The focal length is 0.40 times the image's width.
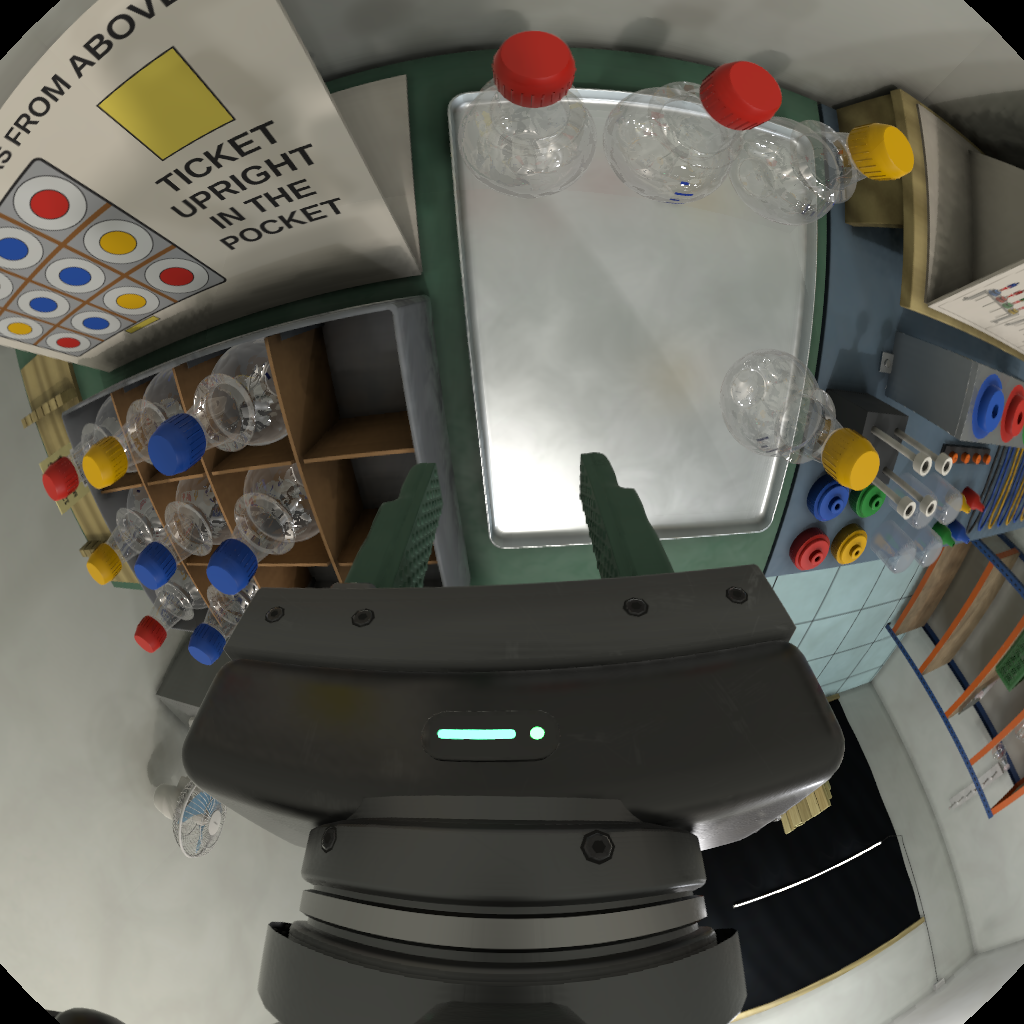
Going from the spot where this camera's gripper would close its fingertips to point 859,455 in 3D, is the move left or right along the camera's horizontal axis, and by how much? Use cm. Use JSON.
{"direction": "right", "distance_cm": 21.5}

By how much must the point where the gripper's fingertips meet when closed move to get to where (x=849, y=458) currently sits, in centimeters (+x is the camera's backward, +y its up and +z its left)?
(-3.1, 2.0, -21.1)

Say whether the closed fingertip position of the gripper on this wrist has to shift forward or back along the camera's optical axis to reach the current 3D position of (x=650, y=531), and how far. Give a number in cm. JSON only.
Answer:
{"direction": "back", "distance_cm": 5.3}

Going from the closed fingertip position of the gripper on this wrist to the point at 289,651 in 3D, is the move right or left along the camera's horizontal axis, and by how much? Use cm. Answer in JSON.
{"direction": "left", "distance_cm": 4.0}

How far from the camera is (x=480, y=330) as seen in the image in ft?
1.046

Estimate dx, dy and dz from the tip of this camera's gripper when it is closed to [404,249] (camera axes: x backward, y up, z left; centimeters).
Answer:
(-8.7, 17.8, 7.7)

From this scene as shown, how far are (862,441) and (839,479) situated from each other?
0.098 ft

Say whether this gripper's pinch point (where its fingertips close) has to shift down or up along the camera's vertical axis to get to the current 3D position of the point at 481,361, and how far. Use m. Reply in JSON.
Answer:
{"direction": "up", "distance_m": 0.115}

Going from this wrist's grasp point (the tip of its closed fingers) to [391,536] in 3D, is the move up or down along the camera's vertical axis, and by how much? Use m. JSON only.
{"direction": "down", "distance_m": 0.020}

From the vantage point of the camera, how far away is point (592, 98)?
20.2 centimetres

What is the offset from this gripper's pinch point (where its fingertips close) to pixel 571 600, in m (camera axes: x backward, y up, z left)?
(0.090, -0.029, -0.012)

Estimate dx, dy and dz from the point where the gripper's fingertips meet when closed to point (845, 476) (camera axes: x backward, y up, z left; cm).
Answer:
(-3.6, 0.9, -21.1)

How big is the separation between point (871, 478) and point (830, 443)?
0.038 meters

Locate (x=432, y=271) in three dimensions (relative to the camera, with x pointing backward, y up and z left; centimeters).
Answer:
(-29.4, 19.7, 6.5)

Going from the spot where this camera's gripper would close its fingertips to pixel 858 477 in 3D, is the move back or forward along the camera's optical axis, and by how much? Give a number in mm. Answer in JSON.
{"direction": "forward", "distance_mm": 32}

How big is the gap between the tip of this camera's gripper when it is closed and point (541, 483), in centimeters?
23.6

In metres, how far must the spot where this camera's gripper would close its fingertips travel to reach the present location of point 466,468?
0.236

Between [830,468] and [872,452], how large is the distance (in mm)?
33

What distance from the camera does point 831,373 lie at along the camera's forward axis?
323 millimetres

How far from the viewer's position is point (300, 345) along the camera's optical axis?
279 millimetres
